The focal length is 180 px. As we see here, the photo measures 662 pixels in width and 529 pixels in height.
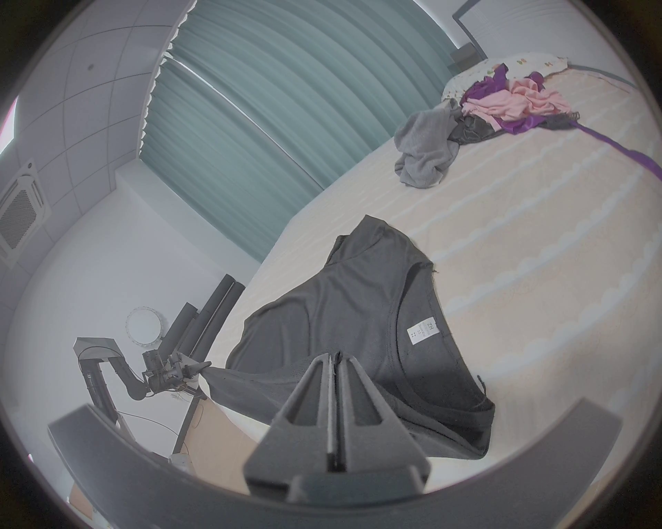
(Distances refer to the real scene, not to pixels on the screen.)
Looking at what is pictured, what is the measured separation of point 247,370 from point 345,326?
302mm

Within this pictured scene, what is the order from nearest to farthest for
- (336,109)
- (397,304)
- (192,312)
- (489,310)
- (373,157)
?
(489,310), (397,304), (373,157), (336,109), (192,312)

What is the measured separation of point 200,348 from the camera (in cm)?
170.1

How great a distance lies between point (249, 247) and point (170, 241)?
113.1cm

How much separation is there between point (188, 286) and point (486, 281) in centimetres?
269.5

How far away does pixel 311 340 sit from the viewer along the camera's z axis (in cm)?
28.4

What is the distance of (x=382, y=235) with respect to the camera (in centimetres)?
32.7

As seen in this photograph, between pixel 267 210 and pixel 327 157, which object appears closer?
pixel 327 157

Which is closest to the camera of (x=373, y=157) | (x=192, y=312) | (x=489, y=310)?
(x=489, y=310)

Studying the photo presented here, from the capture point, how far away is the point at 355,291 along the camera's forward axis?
11.48 inches

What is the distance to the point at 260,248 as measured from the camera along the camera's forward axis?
2.56 meters

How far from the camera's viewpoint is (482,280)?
0.15 metres

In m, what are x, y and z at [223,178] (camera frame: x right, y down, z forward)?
(-1.257, -1.006, 1.782)

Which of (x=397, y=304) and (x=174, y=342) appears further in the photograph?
(x=174, y=342)

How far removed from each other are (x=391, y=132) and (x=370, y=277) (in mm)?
1477

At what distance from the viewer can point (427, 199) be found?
0.31m

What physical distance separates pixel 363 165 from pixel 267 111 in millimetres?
1091

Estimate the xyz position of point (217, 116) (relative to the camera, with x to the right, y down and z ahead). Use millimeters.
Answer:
(-1111, -1459, 1247)

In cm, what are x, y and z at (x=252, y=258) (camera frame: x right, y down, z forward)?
(-123.9, -9.8, 268.4)

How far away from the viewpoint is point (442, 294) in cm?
18.3

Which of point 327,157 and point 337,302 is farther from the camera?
point 327,157

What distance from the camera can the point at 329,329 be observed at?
10.84 inches

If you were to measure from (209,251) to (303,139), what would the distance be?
191.0 centimetres
